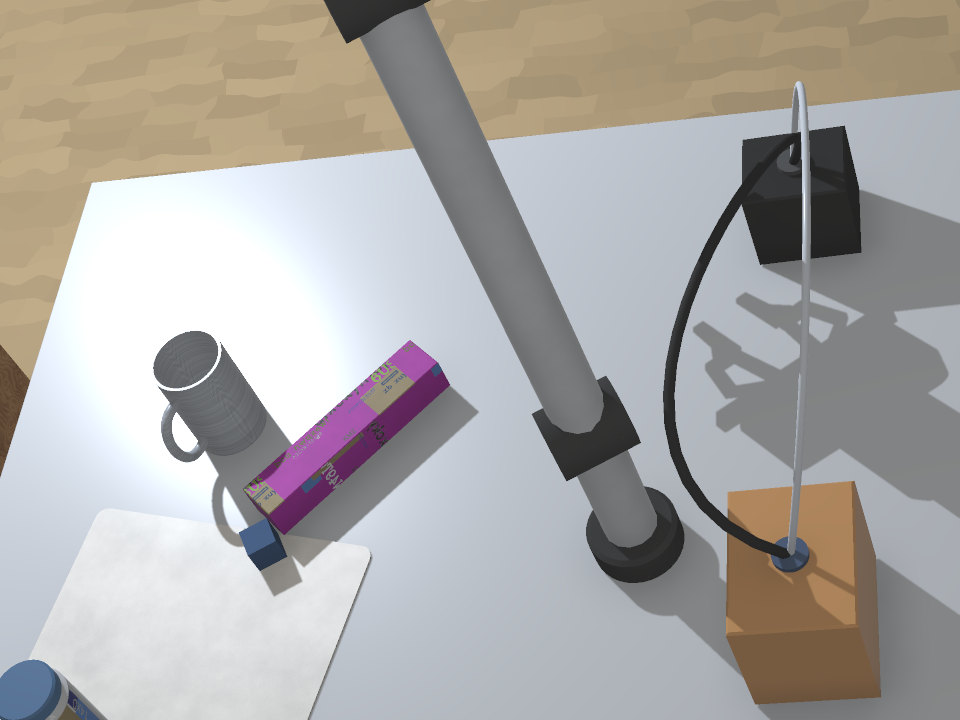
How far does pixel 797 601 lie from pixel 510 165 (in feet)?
2.19

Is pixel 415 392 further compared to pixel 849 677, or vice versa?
pixel 415 392

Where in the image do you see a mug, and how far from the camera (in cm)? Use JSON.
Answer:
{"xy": [208, 402], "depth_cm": 181.3}

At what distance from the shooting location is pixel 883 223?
180.5 cm

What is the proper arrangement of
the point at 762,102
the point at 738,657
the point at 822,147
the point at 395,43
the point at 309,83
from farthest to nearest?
the point at 309,83
the point at 762,102
the point at 822,147
the point at 738,657
the point at 395,43

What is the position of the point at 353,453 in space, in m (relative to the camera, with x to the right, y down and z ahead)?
(-0.115, 0.085, 1.804)

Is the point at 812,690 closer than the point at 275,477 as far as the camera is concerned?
Yes

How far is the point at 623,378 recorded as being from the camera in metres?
1.79

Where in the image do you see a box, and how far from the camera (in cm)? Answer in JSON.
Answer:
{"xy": [346, 437], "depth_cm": 179.6}

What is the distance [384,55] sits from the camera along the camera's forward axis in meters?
1.26

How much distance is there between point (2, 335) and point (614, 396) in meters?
1.69

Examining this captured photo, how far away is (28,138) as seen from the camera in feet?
10.63

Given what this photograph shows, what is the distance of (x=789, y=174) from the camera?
1751 millimetres

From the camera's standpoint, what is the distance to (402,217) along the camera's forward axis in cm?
199.0

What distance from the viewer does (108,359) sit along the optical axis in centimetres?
199.8

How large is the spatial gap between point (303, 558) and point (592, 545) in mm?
281

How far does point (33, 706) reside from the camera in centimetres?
159.1

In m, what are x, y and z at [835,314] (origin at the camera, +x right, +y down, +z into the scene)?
(0.316, -0.040, 1.763)

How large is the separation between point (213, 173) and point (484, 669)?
0.70m
